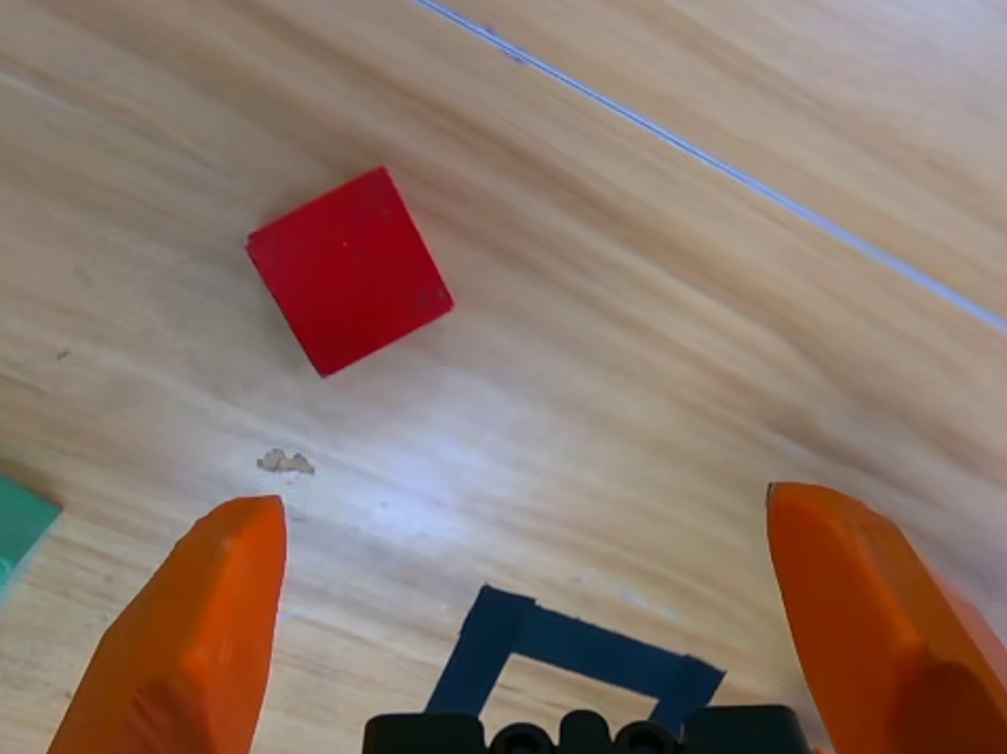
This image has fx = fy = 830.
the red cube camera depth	0.208 m
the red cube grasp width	0.039 m
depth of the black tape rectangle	0.298 m
